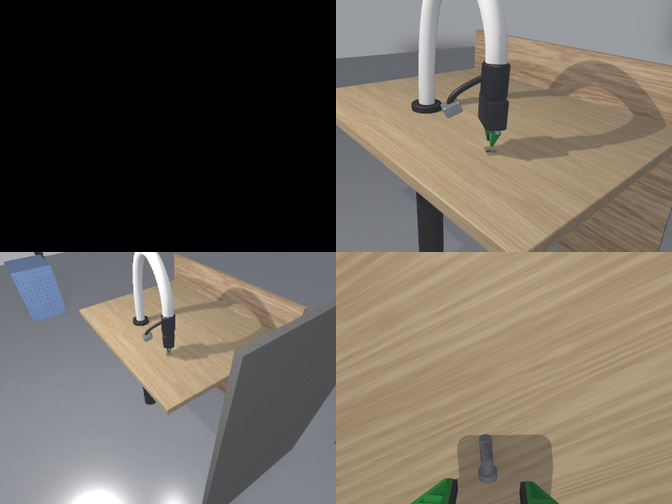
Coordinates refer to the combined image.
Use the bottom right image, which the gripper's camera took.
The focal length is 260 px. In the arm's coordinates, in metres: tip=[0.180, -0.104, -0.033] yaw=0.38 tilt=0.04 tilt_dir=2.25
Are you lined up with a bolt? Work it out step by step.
Bolt: at (486, 461)
Going straight down, the gripper lands at: (490, 454)
Error right in the picture: about -0.001 m
Error up in the picture: about -0.002 m
Picture right, in the arm's axes = (cos(yaw), sin(yaw)) = (cos(0.38), sin(0.38)) = (0.929, 0.371)
Picture up, in the arm's axes = (-sin(yaw), cos(yaw)) = (-0.371, 0.929)
Move = error right * picture right + error up * picture up = -0.001 * (0.929, 0.371) + (-0.002) * (-0.371, 0.929) = (0.000, -0.002) m
Goal = tip + move = (0.180, -0.104) + (0.000, -0.002) = (0.180, -0.106) m
Distance to move = sqrt(0.000^2 + (-0.002)^2) = 0.002 m
Lined up (within 0.02 m)? 0.002 < 0.02, so yes
